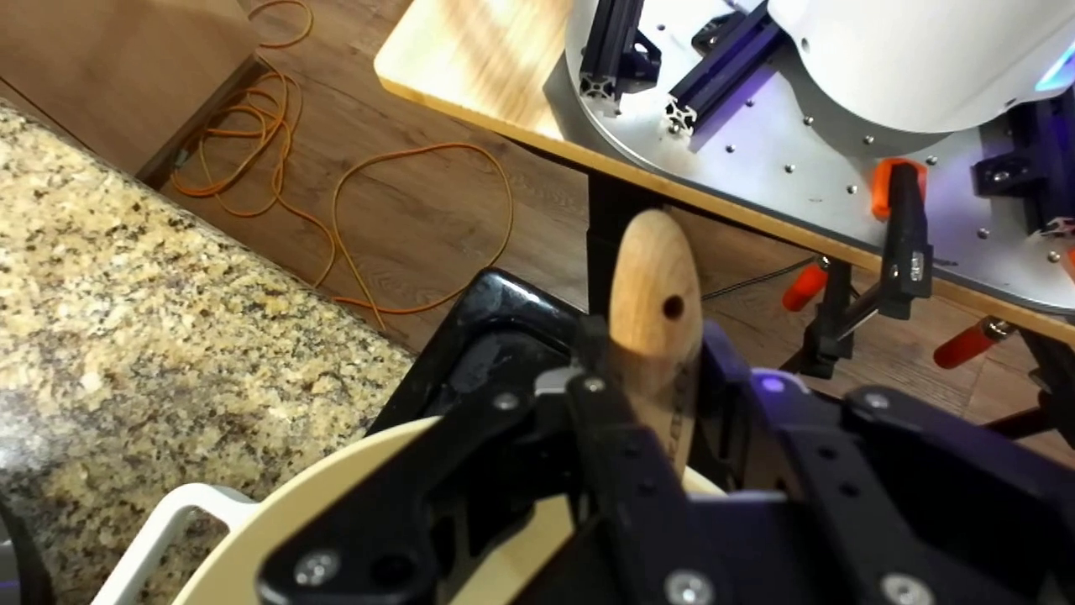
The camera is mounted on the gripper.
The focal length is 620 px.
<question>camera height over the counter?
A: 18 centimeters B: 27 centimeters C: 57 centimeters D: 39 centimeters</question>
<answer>D</answer>
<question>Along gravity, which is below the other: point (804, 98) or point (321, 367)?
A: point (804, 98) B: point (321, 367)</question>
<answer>B</answer>
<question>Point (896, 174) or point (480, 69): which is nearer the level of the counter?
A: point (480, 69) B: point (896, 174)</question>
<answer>A</answer>
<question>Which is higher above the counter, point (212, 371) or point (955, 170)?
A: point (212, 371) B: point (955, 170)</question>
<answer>B</answer>
